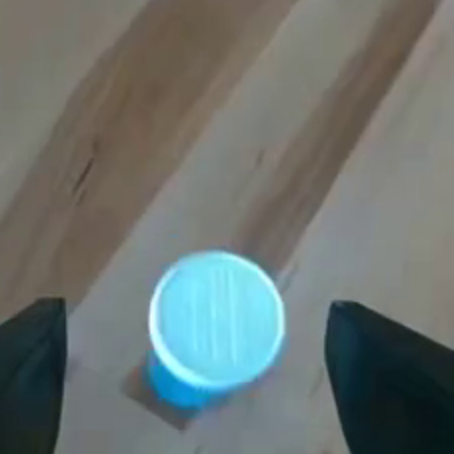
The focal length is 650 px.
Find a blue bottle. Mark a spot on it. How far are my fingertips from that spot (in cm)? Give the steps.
Where the fingertips would meet: at (210, 332), depth ≈ 11.0 cm
Blue bottle: at (217, 329), depth ≈ 12.4 cm
Ahead = object depth − fingertip depth = 12.4 − 11.0 = 1.4 cm
Right of the fingertips ≈ 0.3 cm
Down from the fingertips ≈ 0.2 cm
Total distance = √(ahead² + right² + down²) = √(1.4² + 0.3² + 0.2²) = 1.4 cm
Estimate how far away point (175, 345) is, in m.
0.122
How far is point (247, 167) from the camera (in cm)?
21.1
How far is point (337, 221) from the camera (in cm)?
20.5
